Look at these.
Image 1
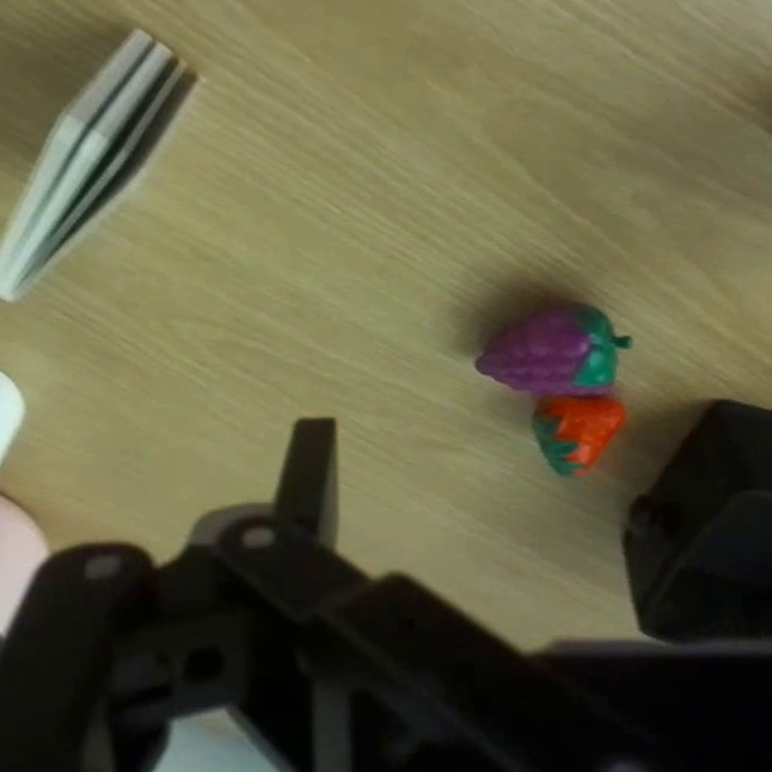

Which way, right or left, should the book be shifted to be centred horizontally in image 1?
right
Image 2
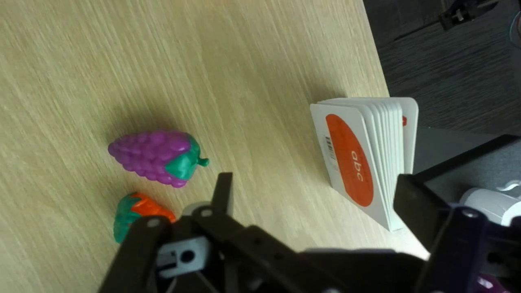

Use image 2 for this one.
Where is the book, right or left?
right
